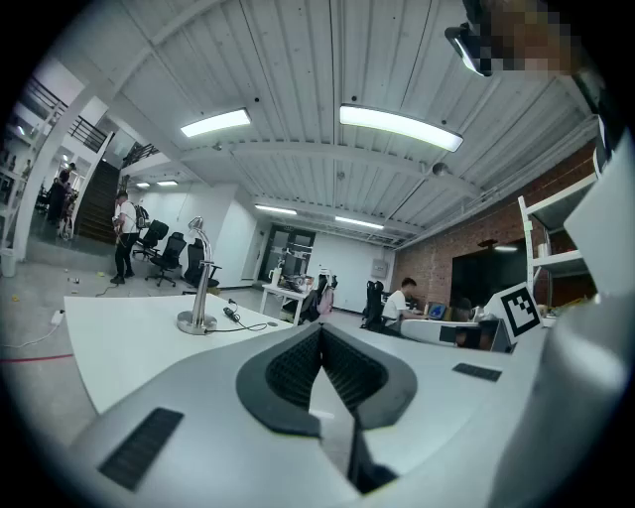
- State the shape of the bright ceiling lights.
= Long rectangles
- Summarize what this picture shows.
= A wrist-mounted or hand-held gripper camera looks out over a white table in an open office or lab with a few people in the background.
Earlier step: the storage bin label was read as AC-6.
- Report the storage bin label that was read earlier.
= AC-6
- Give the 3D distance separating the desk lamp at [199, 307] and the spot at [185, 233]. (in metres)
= 4.3
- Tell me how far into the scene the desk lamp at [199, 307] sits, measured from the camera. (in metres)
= 0.4
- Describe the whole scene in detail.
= A fisheye view shows a large, bright workspace with a white ribbed ceiling, rectangular lights and a brick wall on the right. A silver gripper with dark, ridged jaws fills the foreground, with a white table holding a metallic lamp-like object just beyond it. Farther back are office chairs, desks, a staircase and a few people, one of them seated at a desk.
